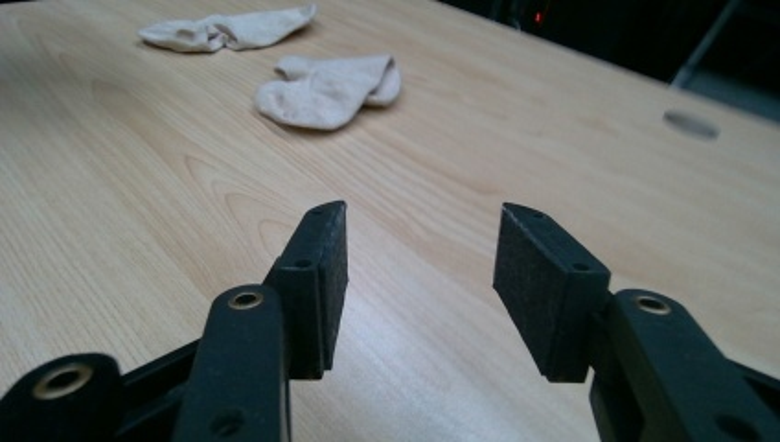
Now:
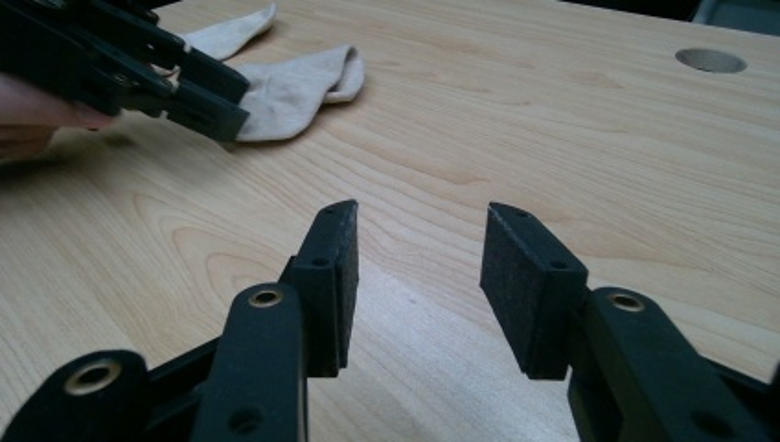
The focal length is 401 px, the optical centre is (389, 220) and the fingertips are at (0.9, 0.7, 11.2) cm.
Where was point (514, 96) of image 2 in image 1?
[528, 127]
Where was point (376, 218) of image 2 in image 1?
[411, 211]
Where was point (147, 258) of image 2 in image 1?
[203, 215]
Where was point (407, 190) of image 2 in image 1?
[437, 191]
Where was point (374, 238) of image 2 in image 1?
[409, 227]
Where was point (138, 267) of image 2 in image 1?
[195, 221]
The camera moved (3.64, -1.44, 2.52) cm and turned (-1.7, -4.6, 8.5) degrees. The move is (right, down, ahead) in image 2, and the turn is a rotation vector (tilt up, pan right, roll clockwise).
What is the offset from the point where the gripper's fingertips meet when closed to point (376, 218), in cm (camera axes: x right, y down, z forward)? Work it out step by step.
Match in image 1: (411, 211)
Lens distortion: small
Corrected for the turn = (411, 211) rotated by (1.7, 4.6, -8.5) degrees = (441, 193)
Parallax in x = 441 - 376 = 65 px
Pixels from centre = 441 - 389 = 52 px
Depth = (focal length × move right - pixels from centre × move ahead) / parallax = (401 × 3.64 - 52 × 2.52) / 65 = (1459.64 - 131.04) / 65 = 1328.6 / 65 = 20.4 cm
Right of the camera = (x - centre x) × depth / focal length = (376 - 389) × 20.4 / 401 = -0.7 cm
Down from the camera = (y - centre y) × depth / focal length = (218 - 220) × 20.4 / 401 = -0.1 cm
Offset = (right, down, depth) - fingertips = (-0.7, -0.1, 20.4) - (0.9, 0.7, 11.2) = (-1.6, -0.8, 9.2) cm
Would closing now pinch that exact spot? no
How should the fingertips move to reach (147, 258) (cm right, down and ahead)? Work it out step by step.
Match in image 1: (203, 215)
Lens distortion: small
Corrected for the turn = (203, 215) rotated by (1.7, 4.6, -8.5) degrees = (241, 228)
Parallax in x = 241 - 147 = 94 px
Pixels from centre = 241 - 389 = -148 px
Depth = (focal length × move right - pixels from centre × move ahead) / parallax = (401 × 3.64 - (-148) × 2.52) / 94 = (1459.64 - (-372.96)) / 94 = 1832.6 / 94 = 19.5 cm
Right of the camera = (x - centre x) × depth / focal length = (147 - 389) × 19.5 / 401 = -11.8 cm
Down from the camera = (y - centre y) × depth / focal length = (258 - 220) × 19.5 / 401 = 1.8 cm
Offset = (right, down, depth) - fingertips = (-11.8, 1.8, 19.5) - (0.9, 0.7, 11.2) = (-12.7, 1.1, 8.3) cm
Would closing now pinch that exact spot? no
